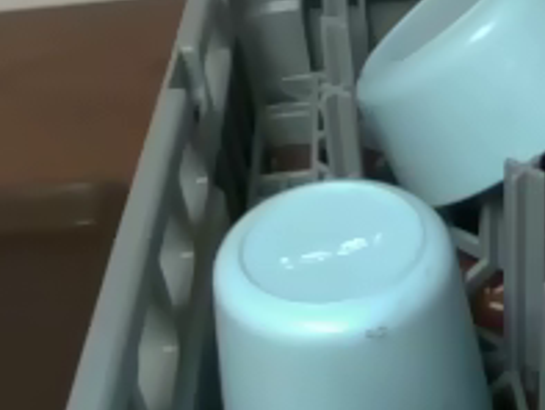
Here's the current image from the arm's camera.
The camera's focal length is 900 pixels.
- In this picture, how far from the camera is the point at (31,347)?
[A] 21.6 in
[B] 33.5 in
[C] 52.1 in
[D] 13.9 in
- D
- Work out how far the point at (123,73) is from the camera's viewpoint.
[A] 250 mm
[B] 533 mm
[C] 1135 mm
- B
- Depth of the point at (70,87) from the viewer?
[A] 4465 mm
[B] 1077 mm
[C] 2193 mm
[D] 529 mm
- D
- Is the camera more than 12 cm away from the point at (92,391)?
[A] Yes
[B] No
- A
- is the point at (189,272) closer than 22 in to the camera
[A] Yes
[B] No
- A
